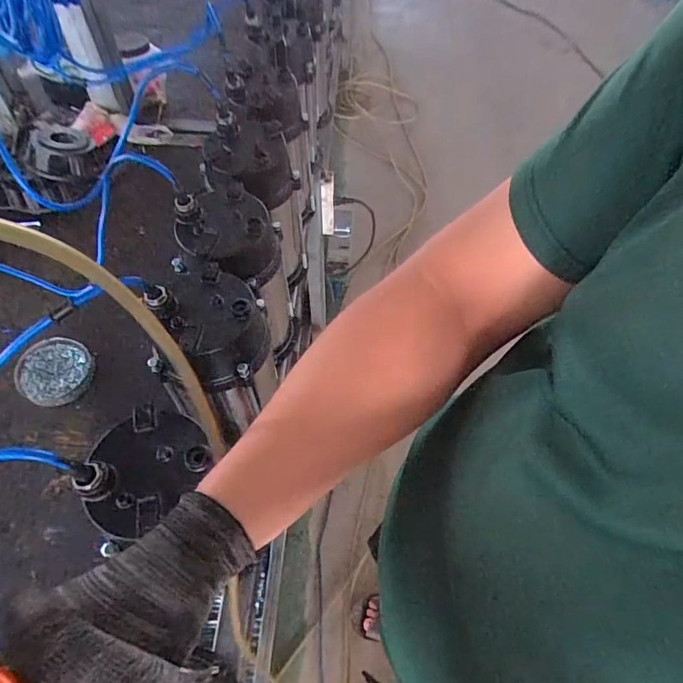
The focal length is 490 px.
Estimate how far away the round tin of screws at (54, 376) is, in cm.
73.8
